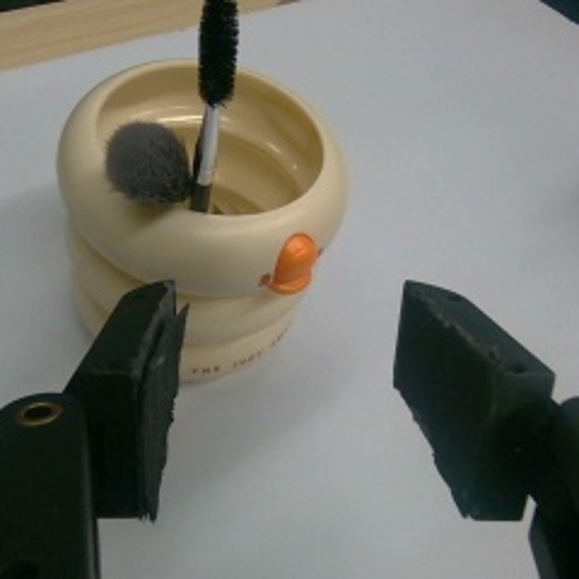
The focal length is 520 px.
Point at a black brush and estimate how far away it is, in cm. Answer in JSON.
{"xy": [145, 150], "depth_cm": 13.0}
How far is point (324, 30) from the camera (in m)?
0.428
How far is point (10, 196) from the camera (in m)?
0.269
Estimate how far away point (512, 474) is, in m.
0.074
